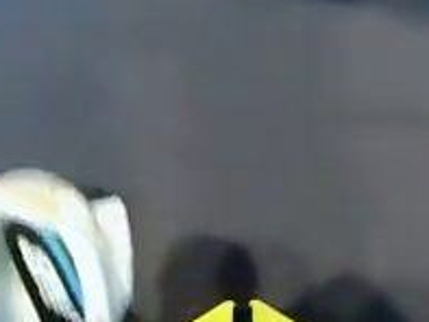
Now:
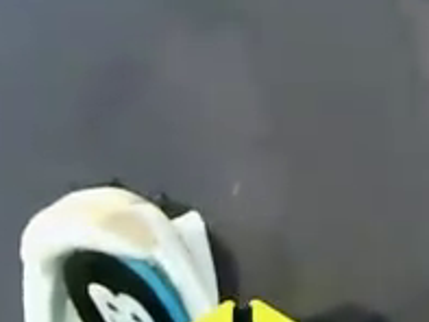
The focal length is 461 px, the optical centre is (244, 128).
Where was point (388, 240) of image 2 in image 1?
[281, 243]
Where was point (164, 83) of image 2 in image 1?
[116, 98]
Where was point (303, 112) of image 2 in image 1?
[223, 129]
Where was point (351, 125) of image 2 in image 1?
[262, 143]
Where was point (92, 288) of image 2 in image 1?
[24, 246]
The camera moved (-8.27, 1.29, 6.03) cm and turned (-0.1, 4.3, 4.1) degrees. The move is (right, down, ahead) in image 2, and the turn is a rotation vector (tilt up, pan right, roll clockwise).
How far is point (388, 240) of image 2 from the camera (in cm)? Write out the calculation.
Same point in image 1: (281, 243)
Lens distortion: too large to triangulate
Estimated depth: about 27.4 cm
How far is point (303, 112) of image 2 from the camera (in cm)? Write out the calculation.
Same point in image 1: (223, 129)
Lens distortion: small
With the camera's turn undone = (223, 129) rotated by (0.1, -4.3, -4.1) degrees = (188, 131)
Shift in x = 188 - 303 = -115 px
Pixels from centre = 188 - 244 = -56 px
Depth = (focal length * move right - pixels from centre * move ahead) / shift = (461 * (-8.27) - (-56) * 6.03) / (-115) = (-3812.47 - (-337.68)) / (-115) = -3474.79 / (-115) = 30.2 cm
